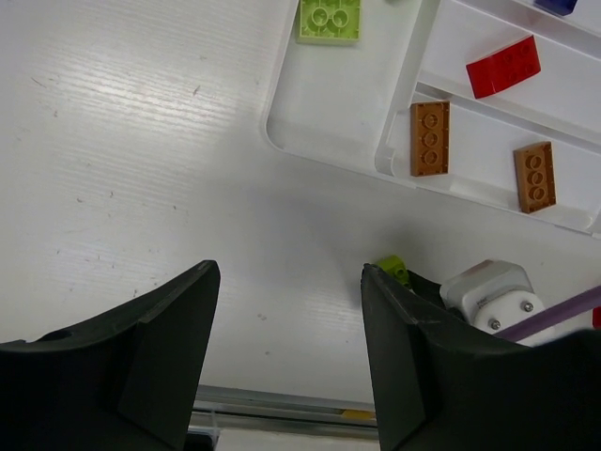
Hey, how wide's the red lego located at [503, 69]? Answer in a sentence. For the red lego located at [503, 69], the width is 1.2 inches.
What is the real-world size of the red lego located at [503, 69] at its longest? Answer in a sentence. The overall length of the red lego located at [503, 69] works out to 2.4 inches.
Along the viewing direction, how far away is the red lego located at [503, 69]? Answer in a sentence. The depth at the red lego located at [503, 69] is 12.5 inches.
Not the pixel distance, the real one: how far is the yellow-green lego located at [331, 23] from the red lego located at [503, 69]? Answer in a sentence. The actual distance between the yellow-green lego located at [331, 23] and the red lego located at [503, 69] is close to 6.3 inches.
